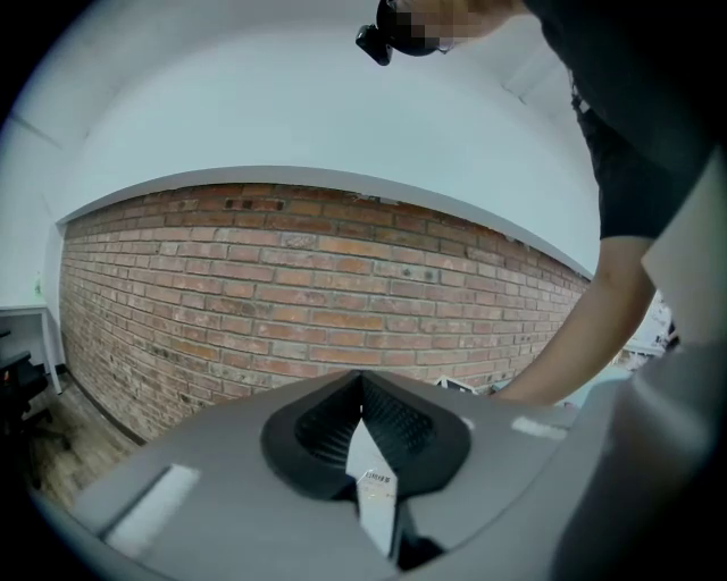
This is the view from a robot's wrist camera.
[request] What's the camera's distance to the point at 442,149? No need to be exact.
[reply] 43 cm
[request] Range to the point at 225,249? No need to be exact.
[reply] 46 cm
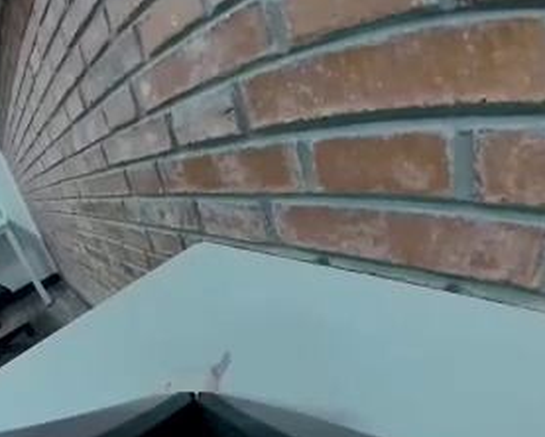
[request] What's the camera's distance to the point at 54,239? No need to be exact.
[reply] 142 cm
[request] Range to the point at 349,117? No need to be exact.
[reply] 22 cm
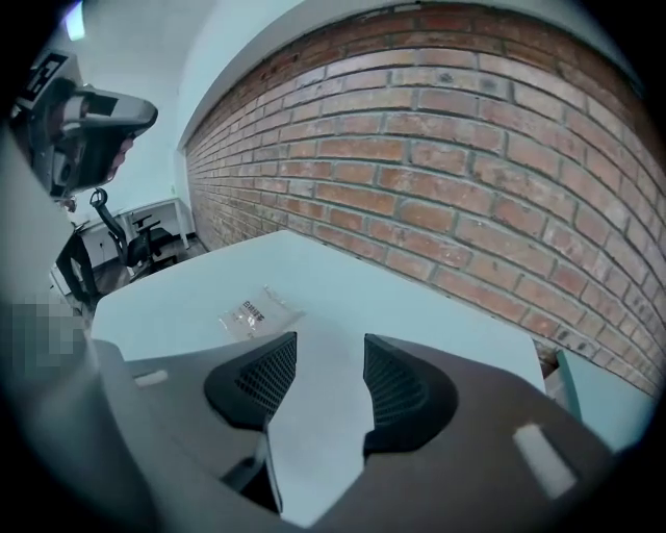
[request] What's the camera's distance to the point at 436,168? No need to be exact.
[reply] 24 cm
[request] Range to the point at 365,121? No need to be exact.
[reply] 27 cm
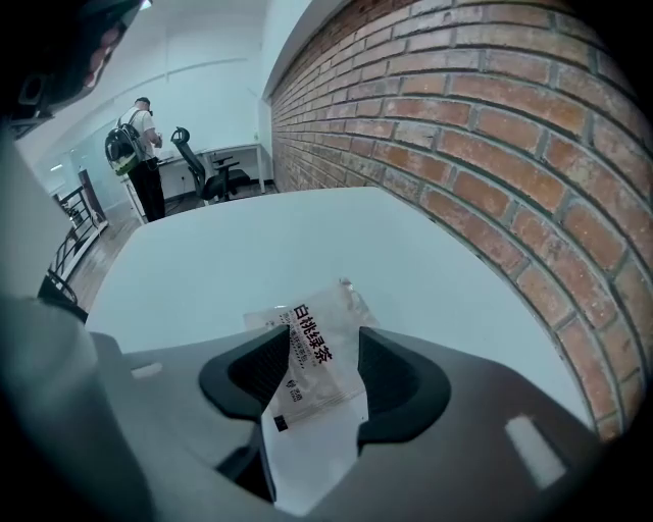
[request] What's the camera's distance to the office chair located at 199,168? No need to be exact.
[reply] 110 cm
[request] Range to the point at 270,157? No need to be exact.
[reply] 211 cm
